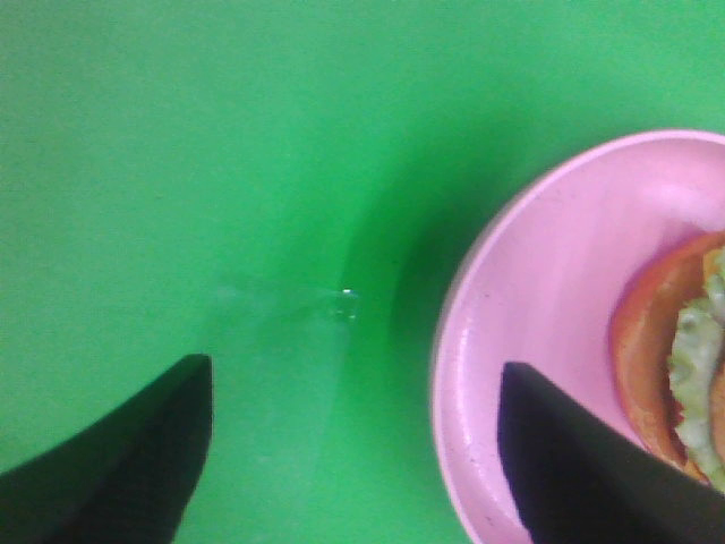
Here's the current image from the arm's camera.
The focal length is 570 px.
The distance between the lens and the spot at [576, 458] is 9.1 centimetres.
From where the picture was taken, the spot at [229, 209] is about 19.6 centimetres away.
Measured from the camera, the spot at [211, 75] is 18.9 centimetres away.
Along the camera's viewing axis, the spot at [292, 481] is 21.2 centimetres out.
